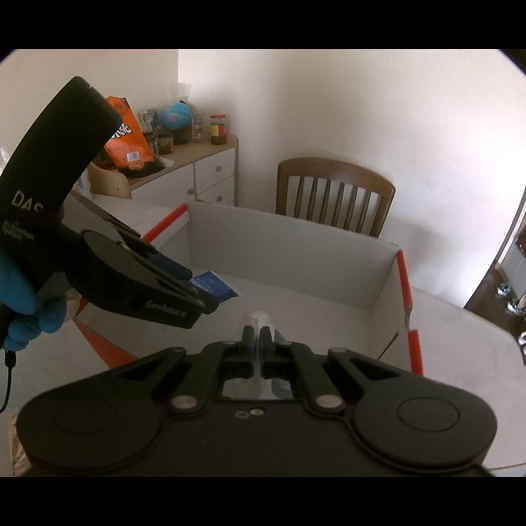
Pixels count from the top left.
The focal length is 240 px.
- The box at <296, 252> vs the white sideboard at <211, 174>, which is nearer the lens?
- the box
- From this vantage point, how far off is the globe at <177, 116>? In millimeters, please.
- around 873 millimeters
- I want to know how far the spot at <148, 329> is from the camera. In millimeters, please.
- around 275 millimeters
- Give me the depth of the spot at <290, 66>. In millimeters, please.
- around 686 millimeters
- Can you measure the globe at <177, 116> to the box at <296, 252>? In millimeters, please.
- around 963 millimeters
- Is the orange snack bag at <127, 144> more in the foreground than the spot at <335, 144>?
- yes
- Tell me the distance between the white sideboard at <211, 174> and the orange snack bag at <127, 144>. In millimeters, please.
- around 403 millimeters
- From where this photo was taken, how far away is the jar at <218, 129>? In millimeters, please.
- around 901 millimeters
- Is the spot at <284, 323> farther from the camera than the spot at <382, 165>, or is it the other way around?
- the spot at <382, 165>
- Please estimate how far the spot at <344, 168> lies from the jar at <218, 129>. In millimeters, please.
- around 544 millimeters
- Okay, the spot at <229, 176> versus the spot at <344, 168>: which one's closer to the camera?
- the spot at <344, 168>
